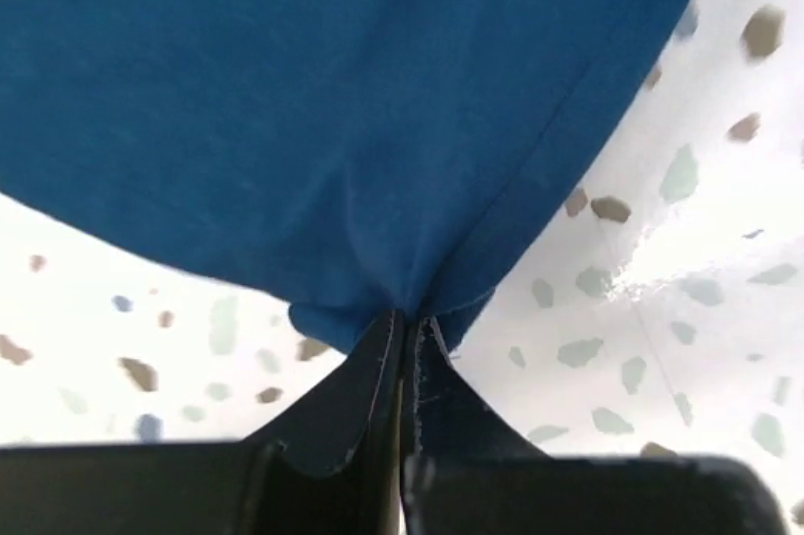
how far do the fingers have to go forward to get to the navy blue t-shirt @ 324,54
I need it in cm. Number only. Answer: 11.1
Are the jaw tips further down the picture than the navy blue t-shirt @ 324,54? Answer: yes
